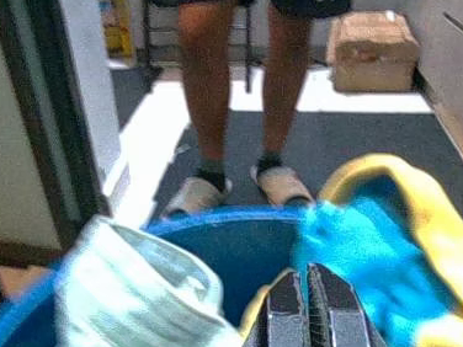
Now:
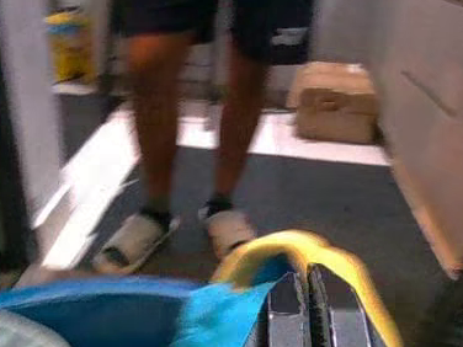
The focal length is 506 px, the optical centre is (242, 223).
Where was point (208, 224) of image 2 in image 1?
[262, 181]
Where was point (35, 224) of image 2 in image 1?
[104, 192]
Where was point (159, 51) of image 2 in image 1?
[206, 16]
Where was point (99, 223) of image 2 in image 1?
[157, 190]
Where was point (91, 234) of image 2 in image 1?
[153, 201]
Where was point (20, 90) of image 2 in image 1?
[82, 67]
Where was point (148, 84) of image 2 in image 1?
[201, 50]
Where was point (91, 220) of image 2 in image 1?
[151, 186]
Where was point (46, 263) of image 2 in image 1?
hidden
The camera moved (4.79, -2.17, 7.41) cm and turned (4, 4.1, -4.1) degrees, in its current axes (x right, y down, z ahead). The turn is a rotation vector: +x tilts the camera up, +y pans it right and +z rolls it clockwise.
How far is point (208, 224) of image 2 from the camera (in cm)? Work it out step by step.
Same point in image 1: (262, 181)
Lens distortion: small
Corrected for the turn = (262, 181) rotated by (-4, -4.1, 4.1) degrees = (227, 217)
Disparity in x = 227 - 208 = 19 px
Pixels from centre = 227 - 242 = -15 px
Depth = (focal length * move right - pixels from centre * move ahead) / disparity = (506 * 4.79 - (-15) * 7.41) / 19 = (2423.74 - (-111.15)) / 19 = 2534.89 / 19 = 133.4 cm
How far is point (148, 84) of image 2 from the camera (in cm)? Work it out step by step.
Same point in image 1: (201, 50)
Lens distortion: small
Corrected for the turn = (201, 50) rotated by (-4, -4.1, 4.1) degrees = (177, 84)
Disparity in x = 177 - 148 = 29 px
Pixels from centre = 177 - 242 = -65 px
Depth = (focal length * move right - pixels from centre * move ahead) / disparity = (506 * 4.79 - (-65) * 7.41) / 29 = (2423.74 - (-481.65)) / 29 = 2905.39 / 29 = 100.2 cm
